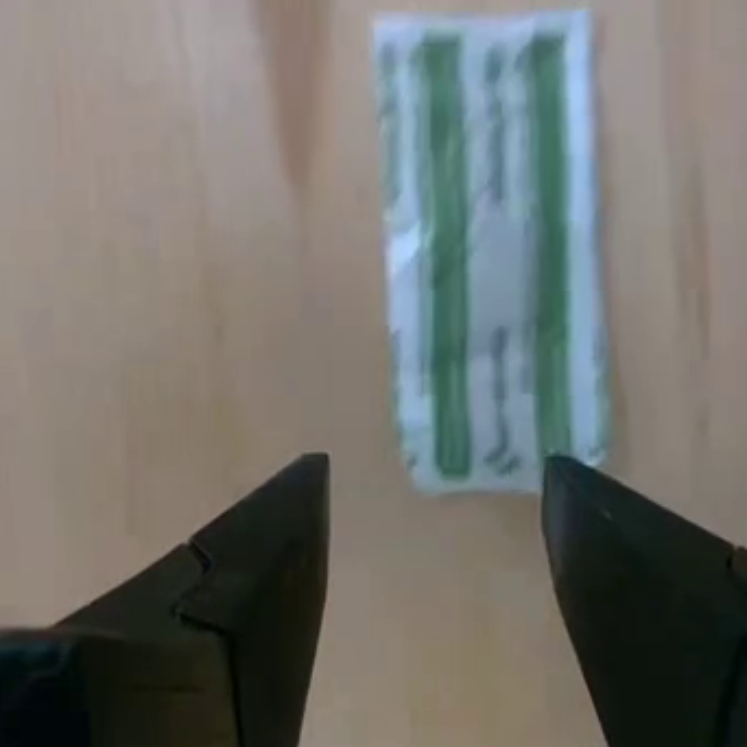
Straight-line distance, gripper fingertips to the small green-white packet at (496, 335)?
about 4.1 centimetres
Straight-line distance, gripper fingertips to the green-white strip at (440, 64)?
about 7.9 centimetres
